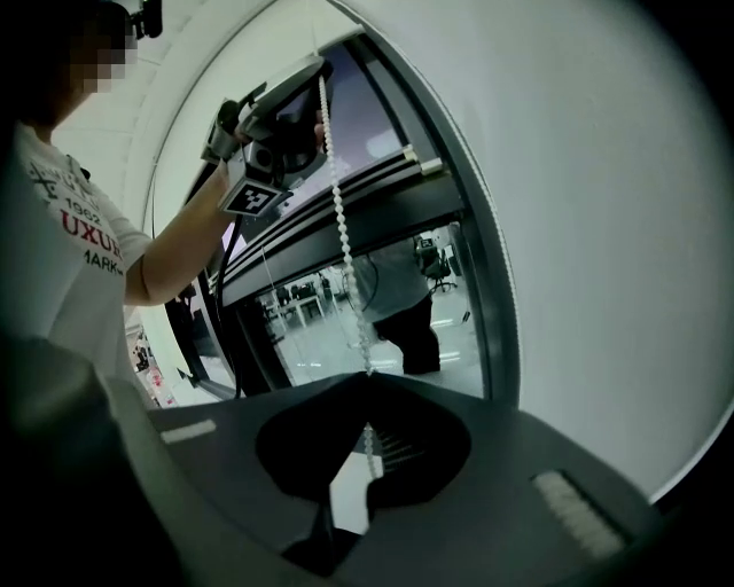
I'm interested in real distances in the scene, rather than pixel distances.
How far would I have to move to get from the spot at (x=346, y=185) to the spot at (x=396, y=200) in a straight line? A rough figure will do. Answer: ~10cm
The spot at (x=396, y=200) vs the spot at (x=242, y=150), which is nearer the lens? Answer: The spot at (x=242, y=150) is nearer.
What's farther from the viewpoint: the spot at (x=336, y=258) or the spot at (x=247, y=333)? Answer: I think the spot at (x=247, y=333).
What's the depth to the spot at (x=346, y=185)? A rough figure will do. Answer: Approximately 29cm.
